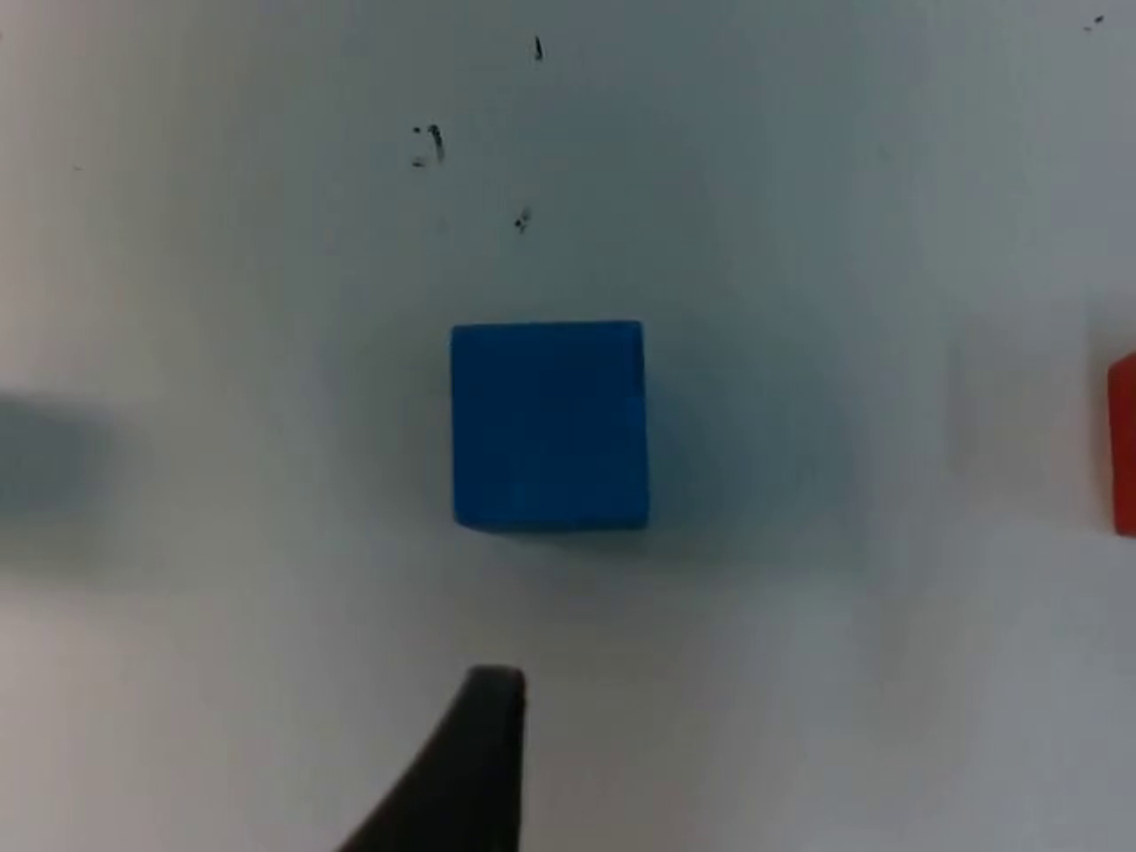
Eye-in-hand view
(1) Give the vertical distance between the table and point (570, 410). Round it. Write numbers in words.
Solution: Two inches
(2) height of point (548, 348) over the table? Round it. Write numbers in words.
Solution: Two inches
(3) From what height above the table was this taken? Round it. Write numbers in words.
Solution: Twelve inches
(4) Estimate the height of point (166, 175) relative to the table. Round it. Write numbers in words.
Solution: Zero inches
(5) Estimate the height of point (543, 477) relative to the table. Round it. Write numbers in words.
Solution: Two inches
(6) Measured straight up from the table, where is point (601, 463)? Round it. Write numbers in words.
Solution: Two inches
